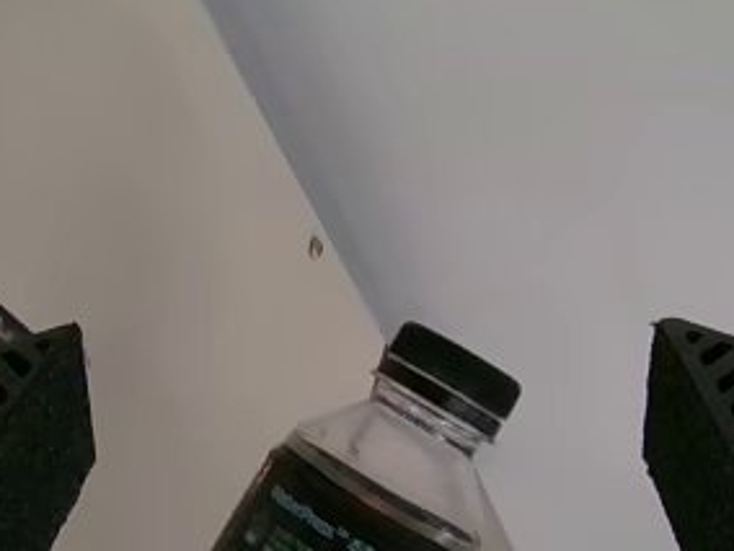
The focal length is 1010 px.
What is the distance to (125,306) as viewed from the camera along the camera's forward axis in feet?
1.604

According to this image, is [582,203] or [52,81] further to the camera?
[582,203]

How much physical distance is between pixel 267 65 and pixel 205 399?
208 mm

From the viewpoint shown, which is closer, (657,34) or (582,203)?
(657,34)

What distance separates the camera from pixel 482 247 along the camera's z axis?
0.728 m

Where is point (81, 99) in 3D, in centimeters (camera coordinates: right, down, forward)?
(-12.3, -7.6, 44.9)

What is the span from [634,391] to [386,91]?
1.156 feet

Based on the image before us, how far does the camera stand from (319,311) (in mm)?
674

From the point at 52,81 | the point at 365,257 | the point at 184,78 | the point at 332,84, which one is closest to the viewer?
the point at 52,81

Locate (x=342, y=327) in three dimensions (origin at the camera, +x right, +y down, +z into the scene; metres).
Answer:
(-0.016, 0.037, 0.710)

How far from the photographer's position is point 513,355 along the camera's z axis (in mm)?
835

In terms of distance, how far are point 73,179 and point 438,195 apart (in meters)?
0.304

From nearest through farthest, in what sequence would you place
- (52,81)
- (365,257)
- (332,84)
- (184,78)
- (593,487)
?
(52,81), (184,78), (332,84), (365,257), (593,487)

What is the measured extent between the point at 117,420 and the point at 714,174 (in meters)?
0.368

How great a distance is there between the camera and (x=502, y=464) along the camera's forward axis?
99.2 cm

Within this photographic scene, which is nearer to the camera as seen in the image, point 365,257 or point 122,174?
point 122,174

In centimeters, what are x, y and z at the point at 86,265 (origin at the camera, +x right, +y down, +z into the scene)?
(-12.5, -0.4, 46.1)

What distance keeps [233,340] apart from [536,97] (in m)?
0.225

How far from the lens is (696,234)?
64.2cm

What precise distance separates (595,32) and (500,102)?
0.084 meters

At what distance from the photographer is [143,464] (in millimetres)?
512

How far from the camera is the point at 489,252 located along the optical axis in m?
0.731

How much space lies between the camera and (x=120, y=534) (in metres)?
0.498
